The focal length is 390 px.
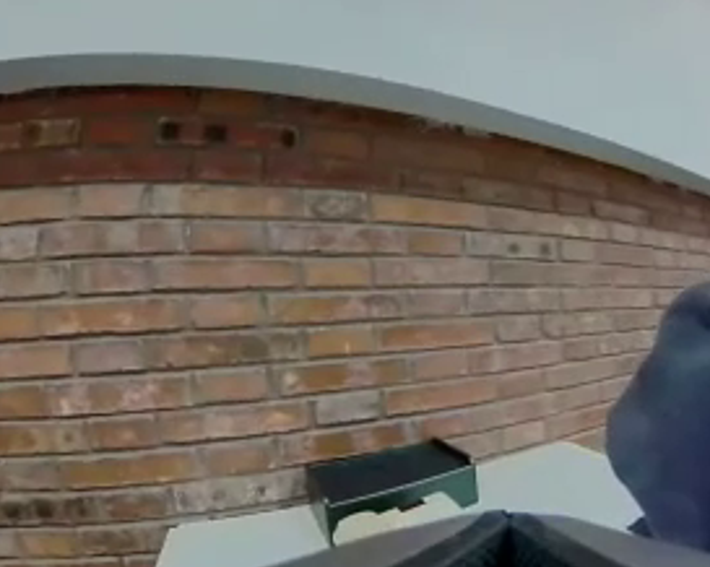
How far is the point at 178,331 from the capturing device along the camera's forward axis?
0.647m

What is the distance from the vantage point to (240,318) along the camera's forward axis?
2.188ft

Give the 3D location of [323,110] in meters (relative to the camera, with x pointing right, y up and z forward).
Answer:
(-0.068, 0.311, 0.720)

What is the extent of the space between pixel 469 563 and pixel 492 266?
0.740m

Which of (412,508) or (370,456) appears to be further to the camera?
(370,456)

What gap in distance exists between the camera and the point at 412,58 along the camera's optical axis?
0.600 meters

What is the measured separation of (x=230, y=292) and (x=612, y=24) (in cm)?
100.3

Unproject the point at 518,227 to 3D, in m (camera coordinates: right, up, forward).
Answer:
(0.340, 0.126, 0.784)

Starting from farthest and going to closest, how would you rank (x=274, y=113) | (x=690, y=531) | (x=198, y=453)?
(x=274, y=113), (x=198, y=453), (x=690, y=531)

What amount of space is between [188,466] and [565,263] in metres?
0.847

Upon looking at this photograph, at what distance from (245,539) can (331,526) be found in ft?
0.528

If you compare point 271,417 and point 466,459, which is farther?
point 271,417

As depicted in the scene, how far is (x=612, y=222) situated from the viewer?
84.8 cm

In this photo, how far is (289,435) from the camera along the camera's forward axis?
2.174 ft

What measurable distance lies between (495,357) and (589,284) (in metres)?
0.317

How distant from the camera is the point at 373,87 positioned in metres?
0.618

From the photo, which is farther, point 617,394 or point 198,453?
point 617,394

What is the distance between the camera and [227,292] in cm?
66.8

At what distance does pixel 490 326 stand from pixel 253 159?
1.750ft

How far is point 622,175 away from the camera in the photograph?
2.854 feet

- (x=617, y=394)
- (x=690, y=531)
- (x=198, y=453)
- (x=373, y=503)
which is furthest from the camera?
(x=617, y=394)

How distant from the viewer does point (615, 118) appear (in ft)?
2.283

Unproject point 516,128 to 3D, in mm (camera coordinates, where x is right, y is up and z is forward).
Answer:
(299, 316, 709)
